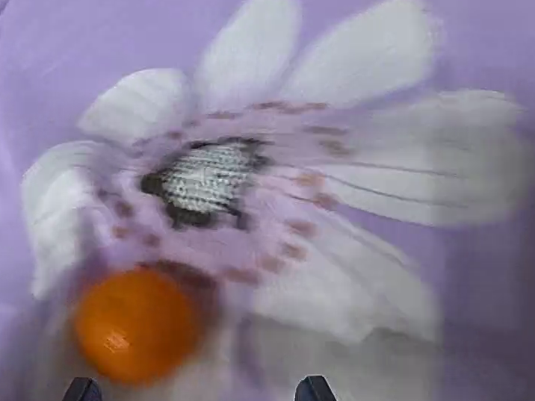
The orange fruit is roughly 1.8in across.
